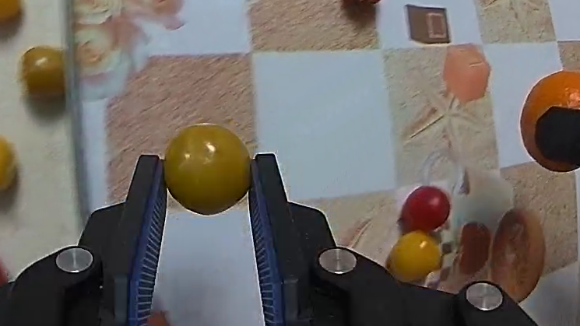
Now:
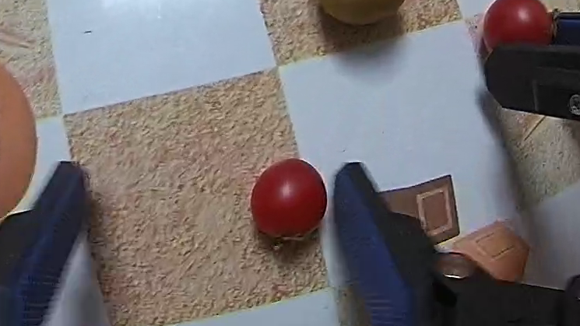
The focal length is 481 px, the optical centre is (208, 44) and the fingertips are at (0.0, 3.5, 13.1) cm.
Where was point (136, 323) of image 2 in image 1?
[269, 46]
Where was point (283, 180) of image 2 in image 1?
out of view
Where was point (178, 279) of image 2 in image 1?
[296, 24]
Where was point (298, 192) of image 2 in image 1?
out of view
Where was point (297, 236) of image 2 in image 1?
[369, 4]
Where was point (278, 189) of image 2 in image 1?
out of view
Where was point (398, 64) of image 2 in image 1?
out of view
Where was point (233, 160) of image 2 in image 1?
out of view
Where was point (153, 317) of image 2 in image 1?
[279, 44]
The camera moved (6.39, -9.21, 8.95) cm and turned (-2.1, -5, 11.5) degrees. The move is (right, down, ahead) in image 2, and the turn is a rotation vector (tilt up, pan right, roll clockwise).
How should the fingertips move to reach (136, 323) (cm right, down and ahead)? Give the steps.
Same point in image 1: (269, 46)
Lens distortion: too large to triangulate
Estimated depth ~ 12.0 cm
Right of the camera ~ -2.0 cm
Down from the camera ~ 8.0 cm
Offset = (right, down, depth) - fingertips = (-2.0, 8.0, 12.0) - (0.0, 3.5, 13.1) = (-2.0, 4.5, -1.1) cm
Would closing now pinch that exact spot? no
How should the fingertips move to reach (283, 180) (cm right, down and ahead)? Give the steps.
Same point in image 1: out of view, so can't triangulate
Estimated depth ~ 11.5 cm
Right of the camera ~ 1.9 cm
Down from the camera ~ 3.4 cm
Offset = (right, down, depth) - fingertips = (1.9, 3.4, 11.5) - (0.0, 3.5, 13.1) = (1.9, -0.1, -1.6) cm
Would closing now pinch that exact spot? yes
